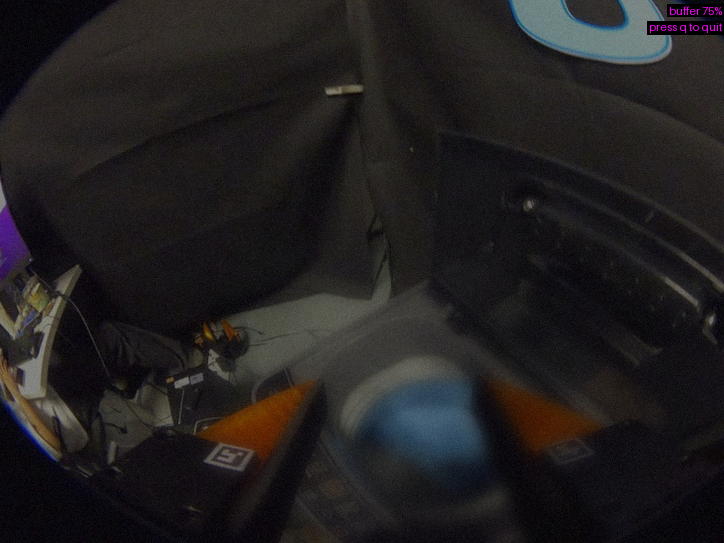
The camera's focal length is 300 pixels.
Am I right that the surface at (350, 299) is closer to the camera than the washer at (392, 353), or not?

no

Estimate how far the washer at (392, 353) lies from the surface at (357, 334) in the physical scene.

2.0 in

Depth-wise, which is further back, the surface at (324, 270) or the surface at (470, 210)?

the surface at (324, 270)

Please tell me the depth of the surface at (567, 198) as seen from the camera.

5.5 in

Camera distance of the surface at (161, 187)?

25.0 in

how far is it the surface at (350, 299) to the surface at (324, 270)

6.6 in

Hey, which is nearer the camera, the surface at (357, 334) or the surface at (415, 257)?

the surface at (357, 334)

